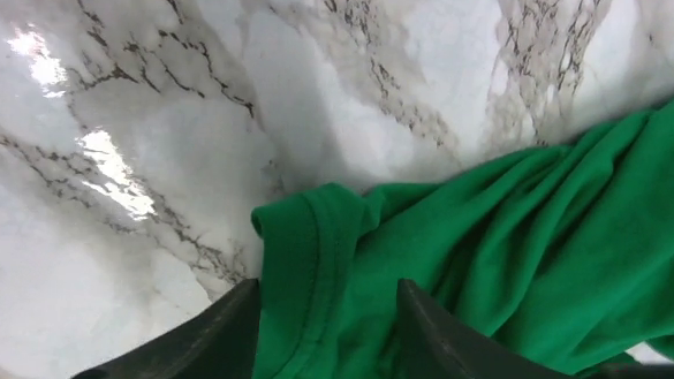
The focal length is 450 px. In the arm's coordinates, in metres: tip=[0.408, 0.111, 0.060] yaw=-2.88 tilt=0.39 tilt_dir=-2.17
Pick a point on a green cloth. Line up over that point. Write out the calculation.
Green cloth: pixel (568, 252)
Where the gripper would land: (321, 272)
Gap right in the picture ≈ 0.094 m
Gap up in the picture ≈ -0.007 m (measured in the arm's xy plane; from this camera angle, the point appears above the landing spot)
Picture right, in the arm's axes = (cos(yaw), sin(yaw)) = (cos(-2.88), sin(-2.88)) = (-0.966, -0.259)
Picture up, in the arm's axes = (-sin(yaw), cos(yaw)) = (0.259, -0.966)
Move = gap right × picture right + gap up × picture up = 0.094 × (-0.966, -0.259) + (-0.007) × (0.259, -0.966) = (-0.093, -0.018) m
Target = tip + move = (0.408, 0.111) + (-0.093, -0.018) = (0.315, 0.093) m
Length of the move = √((-0.093)² + (-0.018)²) = 0.095 m
Already lined up (within 0.02 m)? 0.095 ≥ 0.02, so no
